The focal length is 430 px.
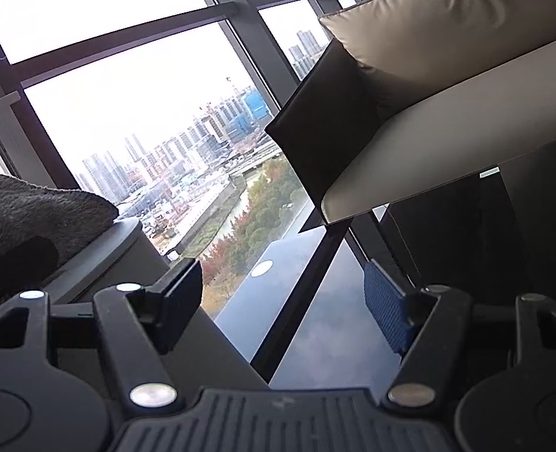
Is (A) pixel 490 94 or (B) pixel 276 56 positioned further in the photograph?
(B) pixel 276 56

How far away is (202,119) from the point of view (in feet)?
6.751

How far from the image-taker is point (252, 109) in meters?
2.422

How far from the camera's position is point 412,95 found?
4.525 feet

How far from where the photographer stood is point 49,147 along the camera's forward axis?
1.144m

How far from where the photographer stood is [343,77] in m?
1.406

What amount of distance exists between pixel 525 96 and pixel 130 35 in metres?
1.574

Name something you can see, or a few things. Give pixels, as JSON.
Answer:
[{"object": "dark glossy tabletop", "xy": [328, 324]}, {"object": "grey round container", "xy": [128, 247]}]

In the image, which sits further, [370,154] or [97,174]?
[97,174]

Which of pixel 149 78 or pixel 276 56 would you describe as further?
pixel 276 56

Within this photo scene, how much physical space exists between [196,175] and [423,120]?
1.070 metres

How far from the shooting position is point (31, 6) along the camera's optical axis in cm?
135.9

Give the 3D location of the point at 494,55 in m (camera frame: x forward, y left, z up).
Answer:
(1.176, -0.683, 0.515)

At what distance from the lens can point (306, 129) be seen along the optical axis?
113.7 cm

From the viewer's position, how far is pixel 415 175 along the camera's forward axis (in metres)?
0.908

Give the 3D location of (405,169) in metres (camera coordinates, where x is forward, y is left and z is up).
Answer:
(0.942, -0.285, 0.121)

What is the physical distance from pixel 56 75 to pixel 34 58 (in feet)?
0.404

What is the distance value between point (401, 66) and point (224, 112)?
1118 millimetres
